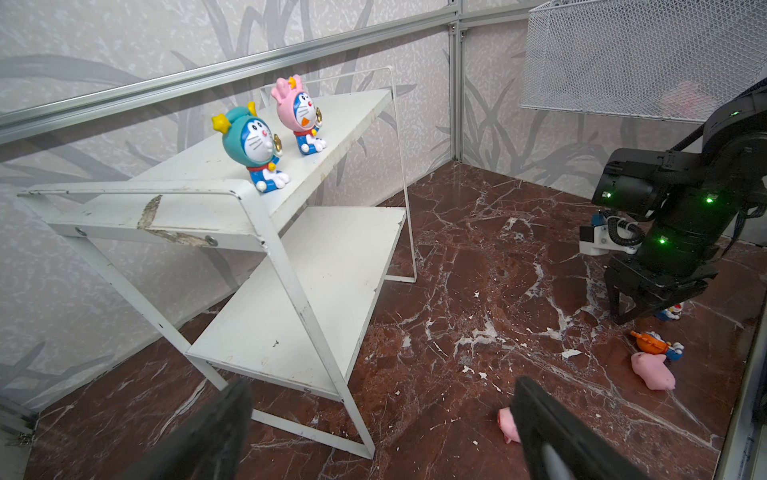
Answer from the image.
> If motion from the teal-hatted figurine @ (x=251, y=145)'s position to the pink-hatted figurine @ (x=648, y=365)'s position continued one more equal step, would it end up to the left or right of the pink-hatted figurine @ (x=648, y=365)?
right
> If a spotlight sweeping sideways lit the teal-hatted figurine @ (x=251, y=145) first and then the pink-hatted figurine @ (x=648, y=365), which way was it moving, left or right?
right
> Which of the teal-hatted figurine @ (x=251, y=145) or the pink-hatted figurine @ (x=648, y=365) would a ball rolled straight from the camera at constant speed take longer to hit, if aimed at each in turn?
the pink-hatted figurine
